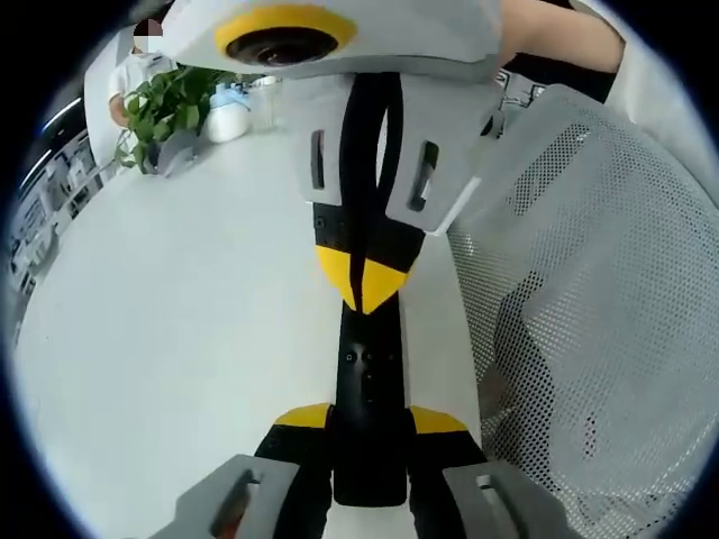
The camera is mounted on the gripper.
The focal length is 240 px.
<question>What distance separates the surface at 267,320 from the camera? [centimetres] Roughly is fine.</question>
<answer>Approximately 16 centimetres</answer>
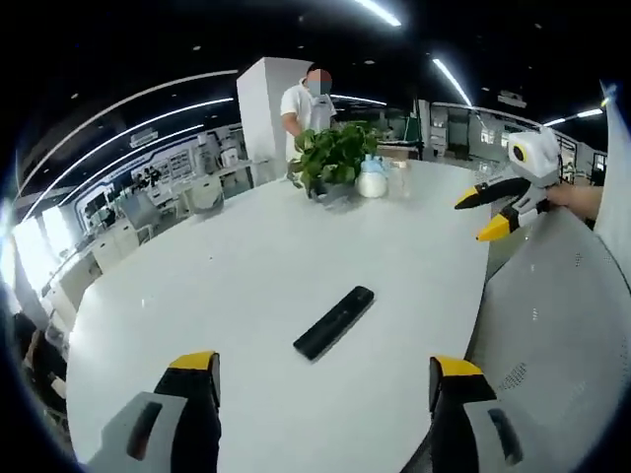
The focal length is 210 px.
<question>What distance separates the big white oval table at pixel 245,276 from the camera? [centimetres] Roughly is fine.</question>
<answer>Approximately 43 centimetres</answer>
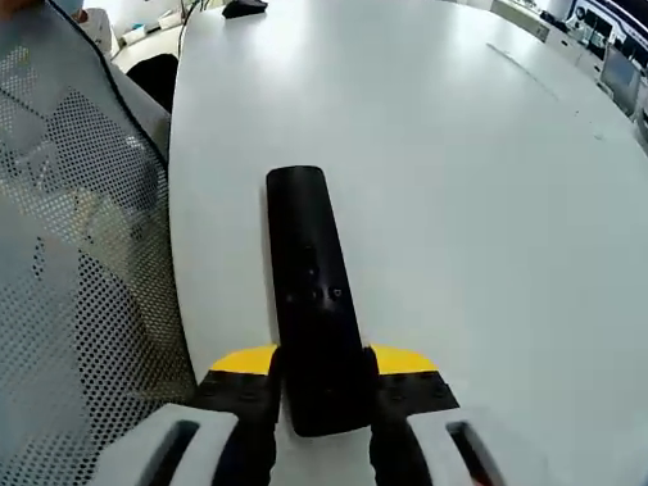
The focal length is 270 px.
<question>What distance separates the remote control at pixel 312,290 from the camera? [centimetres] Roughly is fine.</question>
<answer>Approximately 13 centimetres</answer>
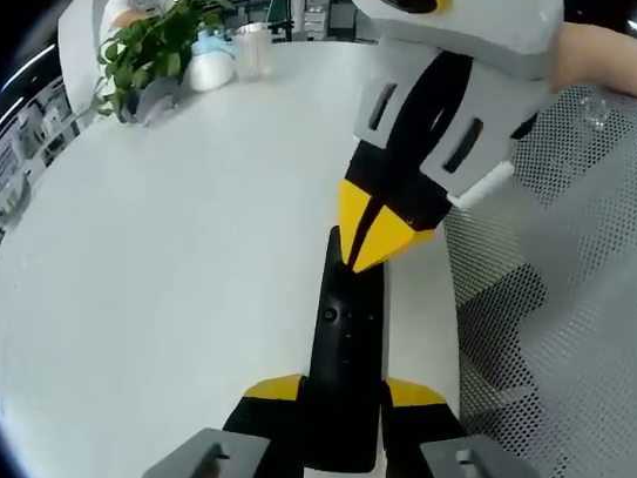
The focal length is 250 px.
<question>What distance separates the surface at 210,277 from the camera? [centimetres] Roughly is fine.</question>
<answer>Approximately 17 centimetres</answer>
